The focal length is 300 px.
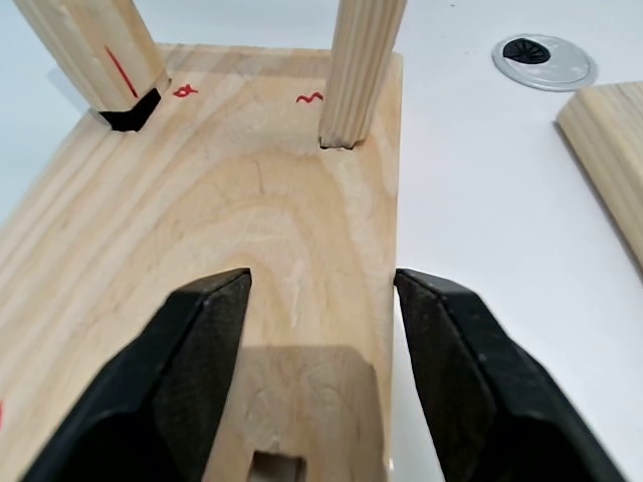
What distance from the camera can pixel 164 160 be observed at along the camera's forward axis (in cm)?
13.8

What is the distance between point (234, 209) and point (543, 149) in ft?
0.47

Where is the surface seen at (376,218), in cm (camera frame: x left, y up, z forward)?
(-2.1, 1.6, 11.7)

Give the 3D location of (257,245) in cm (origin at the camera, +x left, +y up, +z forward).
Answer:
(2.4, 0.5, 11.5)

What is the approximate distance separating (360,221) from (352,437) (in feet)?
0.24

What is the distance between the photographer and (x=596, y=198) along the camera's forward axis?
5.04 inches

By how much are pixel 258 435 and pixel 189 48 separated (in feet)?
0.67

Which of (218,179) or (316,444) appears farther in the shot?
(218,179)

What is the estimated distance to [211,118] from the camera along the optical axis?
5.88 inches

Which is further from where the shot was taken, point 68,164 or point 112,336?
point 68,164

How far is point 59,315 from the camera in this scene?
0.10 metres

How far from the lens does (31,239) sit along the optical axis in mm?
119

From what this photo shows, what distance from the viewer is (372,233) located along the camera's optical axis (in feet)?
0.38

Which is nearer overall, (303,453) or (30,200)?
(303,453)

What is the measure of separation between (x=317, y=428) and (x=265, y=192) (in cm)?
8.8

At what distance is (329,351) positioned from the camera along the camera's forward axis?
96 millimetres

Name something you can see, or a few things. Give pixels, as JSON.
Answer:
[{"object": "cable grommet", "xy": [541, 61]}]

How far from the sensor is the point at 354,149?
0.440 feet
